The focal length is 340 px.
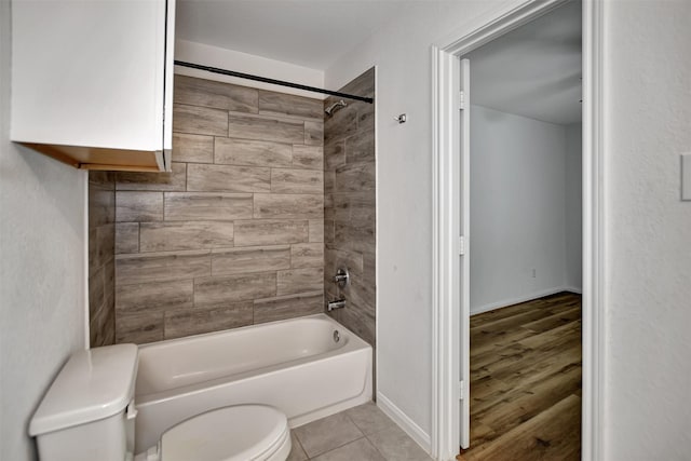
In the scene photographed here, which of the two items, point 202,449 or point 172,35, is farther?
point 202,449

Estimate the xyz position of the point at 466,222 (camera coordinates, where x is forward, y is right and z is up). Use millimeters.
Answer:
(1770, 639, 40)

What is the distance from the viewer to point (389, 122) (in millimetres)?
2115

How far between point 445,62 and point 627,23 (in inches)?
31.1

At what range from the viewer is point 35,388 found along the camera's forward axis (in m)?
1.01

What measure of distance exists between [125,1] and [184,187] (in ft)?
5.71

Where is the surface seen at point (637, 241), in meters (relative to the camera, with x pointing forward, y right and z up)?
(1.03, 0.89, -0.03)

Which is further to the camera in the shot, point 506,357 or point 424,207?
point 506,357

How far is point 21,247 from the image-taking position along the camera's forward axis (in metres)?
0.94

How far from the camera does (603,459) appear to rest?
3.63 ft

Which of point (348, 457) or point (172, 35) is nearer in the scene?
point (172, 35)

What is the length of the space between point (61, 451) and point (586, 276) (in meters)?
1.75

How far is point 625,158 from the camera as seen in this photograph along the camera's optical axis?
1.04 m

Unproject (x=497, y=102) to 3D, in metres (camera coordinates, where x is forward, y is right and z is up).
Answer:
(3.90, 1.76, 1.49)

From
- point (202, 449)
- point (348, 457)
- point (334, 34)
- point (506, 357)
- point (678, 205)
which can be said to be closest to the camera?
point (678, 205)

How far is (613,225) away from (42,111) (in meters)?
1.68

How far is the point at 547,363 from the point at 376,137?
2.35m

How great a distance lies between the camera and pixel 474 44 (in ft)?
5.23

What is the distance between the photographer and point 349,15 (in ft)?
6.93

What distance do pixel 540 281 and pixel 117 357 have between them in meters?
5.18

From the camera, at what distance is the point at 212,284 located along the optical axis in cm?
263

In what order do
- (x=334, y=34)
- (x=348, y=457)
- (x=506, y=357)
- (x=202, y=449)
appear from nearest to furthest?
(x=202, y=449) < (x=348, y=457) < (x=334, y=34) < (x=506, y=357)

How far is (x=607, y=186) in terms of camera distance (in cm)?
108
